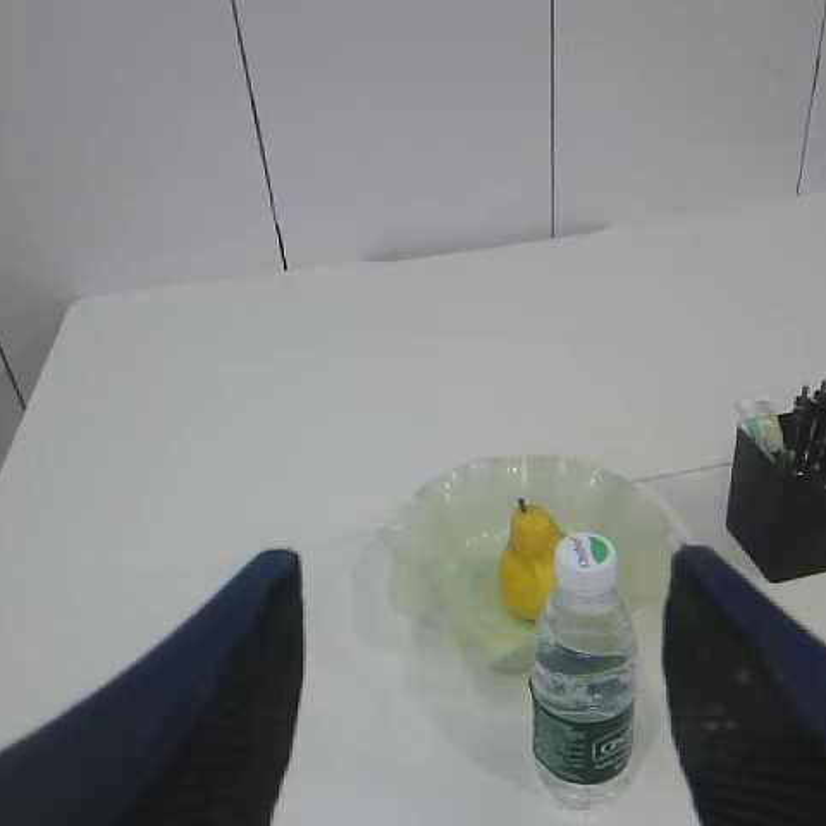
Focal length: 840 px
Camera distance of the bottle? The bottle sits about 0.454 meters away.
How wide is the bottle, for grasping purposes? Roughly 0.054 meters.
